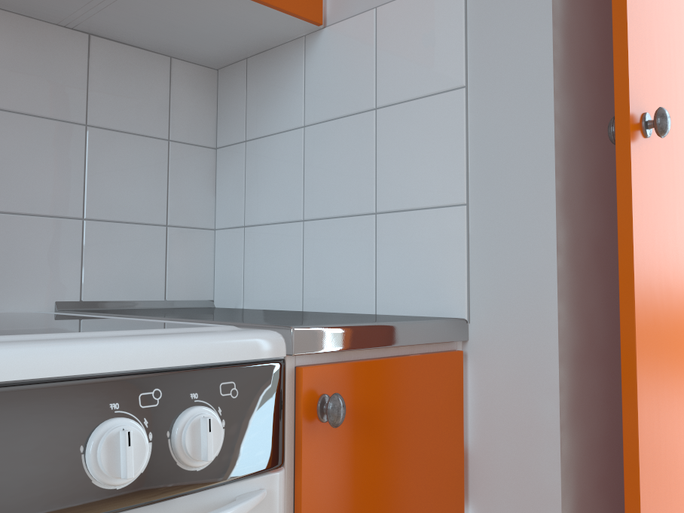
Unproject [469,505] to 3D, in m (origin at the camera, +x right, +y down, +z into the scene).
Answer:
(0.19, 0.38, 1.03)

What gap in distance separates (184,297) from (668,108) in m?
0.99

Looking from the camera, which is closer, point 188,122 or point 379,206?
point 379,206

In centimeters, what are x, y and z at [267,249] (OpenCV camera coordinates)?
(-15, -1, 137)

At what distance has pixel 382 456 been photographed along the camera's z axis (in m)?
0.88

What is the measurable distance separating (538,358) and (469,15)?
1.77 feet

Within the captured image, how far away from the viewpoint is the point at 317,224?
4.17ft

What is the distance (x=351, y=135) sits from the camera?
4.00 feet

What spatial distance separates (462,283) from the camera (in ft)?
3.42

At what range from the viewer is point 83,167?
4.23ft

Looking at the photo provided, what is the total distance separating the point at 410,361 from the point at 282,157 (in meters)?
0.59

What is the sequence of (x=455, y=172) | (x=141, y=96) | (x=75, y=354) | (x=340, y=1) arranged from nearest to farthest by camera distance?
(x=75, y=354) < (x=455, y=172) < (x=340, y=1) < (x=141, y=96)

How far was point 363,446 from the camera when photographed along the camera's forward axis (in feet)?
2.81

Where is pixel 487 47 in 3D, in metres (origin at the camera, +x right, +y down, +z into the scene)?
(0.22, -0.32, 1.03)

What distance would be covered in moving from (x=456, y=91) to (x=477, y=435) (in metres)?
0.53

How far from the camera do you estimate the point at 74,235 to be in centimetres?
127

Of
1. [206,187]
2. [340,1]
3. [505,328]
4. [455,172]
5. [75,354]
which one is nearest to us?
[75,354]

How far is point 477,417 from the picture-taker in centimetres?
102

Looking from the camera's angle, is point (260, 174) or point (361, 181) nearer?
point (361, 181)

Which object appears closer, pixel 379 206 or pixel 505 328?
pixel 505 328

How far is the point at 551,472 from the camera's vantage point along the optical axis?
36.9 inches

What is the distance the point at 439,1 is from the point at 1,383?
2.87 ft

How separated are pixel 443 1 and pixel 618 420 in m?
0.73
